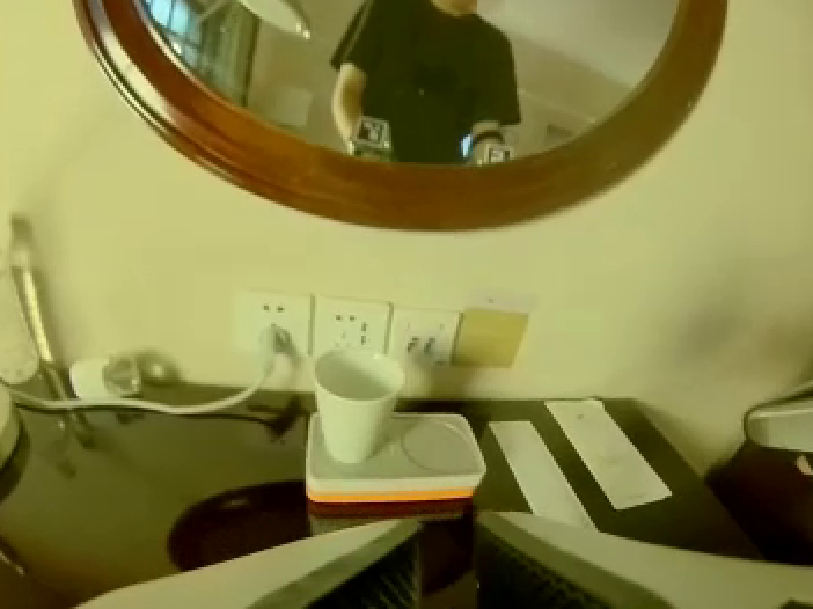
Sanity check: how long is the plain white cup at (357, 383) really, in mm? Around 109 mm.
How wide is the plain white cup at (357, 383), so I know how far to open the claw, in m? Around 0.063 m.
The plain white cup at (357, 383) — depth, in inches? Around 13.6 in.
